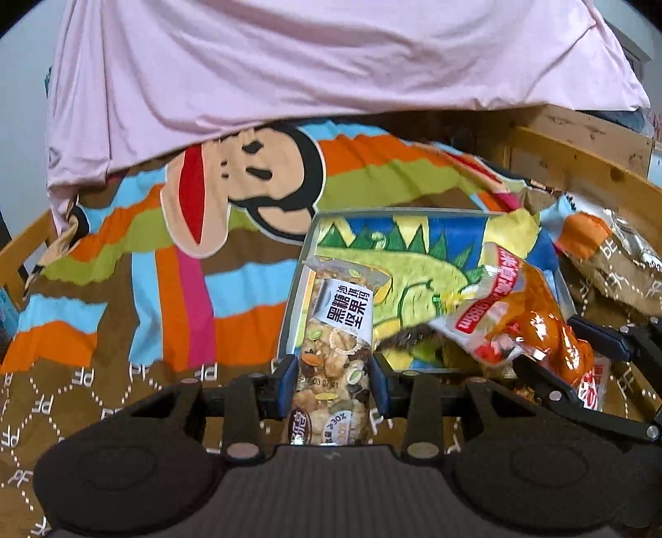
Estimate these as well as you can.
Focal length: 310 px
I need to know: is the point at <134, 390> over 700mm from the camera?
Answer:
No.
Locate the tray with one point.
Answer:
<308, 244>
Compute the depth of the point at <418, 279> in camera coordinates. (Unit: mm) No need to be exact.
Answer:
406
